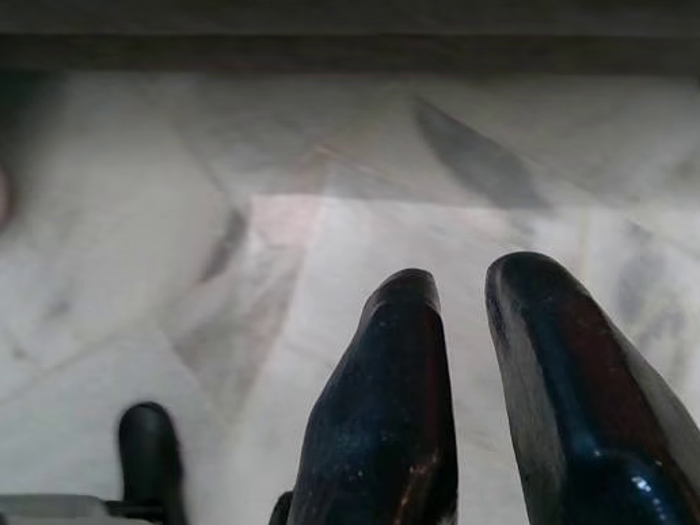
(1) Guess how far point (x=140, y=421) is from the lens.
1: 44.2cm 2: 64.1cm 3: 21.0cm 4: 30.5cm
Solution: 2: 64.1cm
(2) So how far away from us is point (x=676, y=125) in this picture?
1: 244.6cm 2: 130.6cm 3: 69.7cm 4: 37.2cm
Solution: 3: 69.7cm
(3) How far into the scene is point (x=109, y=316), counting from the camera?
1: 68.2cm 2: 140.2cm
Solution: 1: 68.2cm
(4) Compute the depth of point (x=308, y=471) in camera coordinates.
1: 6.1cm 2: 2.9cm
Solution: 1: 6.1cm
